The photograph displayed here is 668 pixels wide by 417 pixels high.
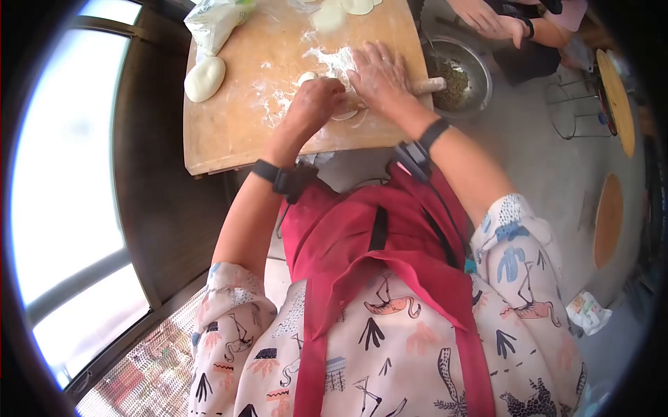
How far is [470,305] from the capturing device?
178mm

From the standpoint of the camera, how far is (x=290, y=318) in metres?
0.20

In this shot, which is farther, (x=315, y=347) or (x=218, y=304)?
(x=218, y=304)

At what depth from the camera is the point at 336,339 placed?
168 mm

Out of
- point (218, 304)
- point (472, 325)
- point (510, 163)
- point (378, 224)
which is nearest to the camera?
point (472, 325)

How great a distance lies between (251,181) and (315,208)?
23.6 cm

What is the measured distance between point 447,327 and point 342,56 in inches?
18.60

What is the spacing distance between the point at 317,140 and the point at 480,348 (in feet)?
1.33

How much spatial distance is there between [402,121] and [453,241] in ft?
0.80

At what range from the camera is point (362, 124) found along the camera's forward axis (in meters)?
0.38

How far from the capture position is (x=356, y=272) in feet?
0.83

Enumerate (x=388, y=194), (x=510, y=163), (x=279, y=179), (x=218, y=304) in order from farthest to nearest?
(x=510, y=163)
(x=388, y=194)
(x=279, y=179)
(x=218, y=304)

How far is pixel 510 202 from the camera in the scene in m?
0.18

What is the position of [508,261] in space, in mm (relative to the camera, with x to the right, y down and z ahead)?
(171, 50, 161)

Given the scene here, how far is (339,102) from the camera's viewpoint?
1.132 ft

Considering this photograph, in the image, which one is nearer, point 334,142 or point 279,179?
point 279,179

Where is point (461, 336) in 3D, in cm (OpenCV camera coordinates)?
(10.8, 11.0, 14.1)

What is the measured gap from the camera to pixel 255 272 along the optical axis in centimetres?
28.4

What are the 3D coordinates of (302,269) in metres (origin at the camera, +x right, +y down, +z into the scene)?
(-0.074, 0.116, 0.416)

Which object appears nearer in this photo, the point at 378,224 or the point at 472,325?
the point at 472,325

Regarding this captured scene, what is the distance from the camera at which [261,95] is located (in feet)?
1.28

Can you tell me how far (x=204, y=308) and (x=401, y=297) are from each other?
8.56 inches

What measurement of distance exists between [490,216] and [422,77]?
29.6cm
